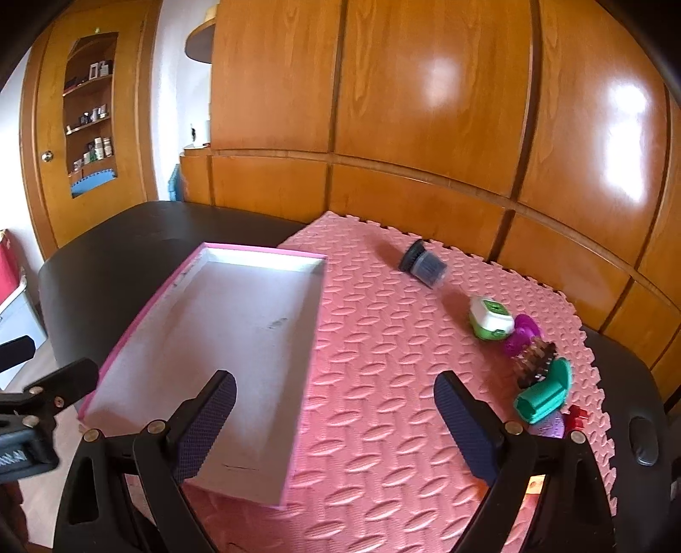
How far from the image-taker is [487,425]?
0.223 ft

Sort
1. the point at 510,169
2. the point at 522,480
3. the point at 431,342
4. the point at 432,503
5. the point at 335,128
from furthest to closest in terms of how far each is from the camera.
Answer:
the point at 335,128 > the point at 510,169 > the point at 431,342 > the point at 432,503 > the point at 522,480

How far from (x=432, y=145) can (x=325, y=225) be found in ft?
0.860

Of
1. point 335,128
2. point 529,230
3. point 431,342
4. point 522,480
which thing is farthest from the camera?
point 335,128

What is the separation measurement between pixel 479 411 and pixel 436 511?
0.145m

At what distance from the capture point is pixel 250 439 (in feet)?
0.582

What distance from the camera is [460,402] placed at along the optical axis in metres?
0.083

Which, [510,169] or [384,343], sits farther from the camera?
[510,169]

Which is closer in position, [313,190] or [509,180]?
[509,180]

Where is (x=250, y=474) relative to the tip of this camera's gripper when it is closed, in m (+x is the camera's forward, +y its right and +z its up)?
(0.025, -0.064, -0.095)

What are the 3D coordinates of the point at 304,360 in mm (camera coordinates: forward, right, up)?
(246, -30, -61)

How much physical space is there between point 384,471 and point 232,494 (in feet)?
0.387

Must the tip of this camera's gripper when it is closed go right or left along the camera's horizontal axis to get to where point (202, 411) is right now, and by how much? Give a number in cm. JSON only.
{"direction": "left", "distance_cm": 4.8}

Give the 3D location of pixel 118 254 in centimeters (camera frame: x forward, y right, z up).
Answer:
(44.8, -50.0, 10.0)

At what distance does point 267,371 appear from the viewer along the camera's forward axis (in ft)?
0.757

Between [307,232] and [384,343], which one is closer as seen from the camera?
[384,343]

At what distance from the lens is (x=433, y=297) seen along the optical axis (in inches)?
13.92

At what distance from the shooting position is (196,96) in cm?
98.7

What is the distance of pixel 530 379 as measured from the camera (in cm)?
21.1

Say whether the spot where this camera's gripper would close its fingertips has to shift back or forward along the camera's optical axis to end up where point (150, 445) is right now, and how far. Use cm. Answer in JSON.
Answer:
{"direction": "back", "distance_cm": 7.4}

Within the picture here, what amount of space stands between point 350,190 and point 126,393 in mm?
524

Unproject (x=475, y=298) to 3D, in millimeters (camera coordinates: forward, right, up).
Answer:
(307, 183, -1)

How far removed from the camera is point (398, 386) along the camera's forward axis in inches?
9.37

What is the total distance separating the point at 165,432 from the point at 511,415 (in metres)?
0.293

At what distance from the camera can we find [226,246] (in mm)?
349

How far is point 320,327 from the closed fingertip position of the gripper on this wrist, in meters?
0.160

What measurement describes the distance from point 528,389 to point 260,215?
63.2 centimetres
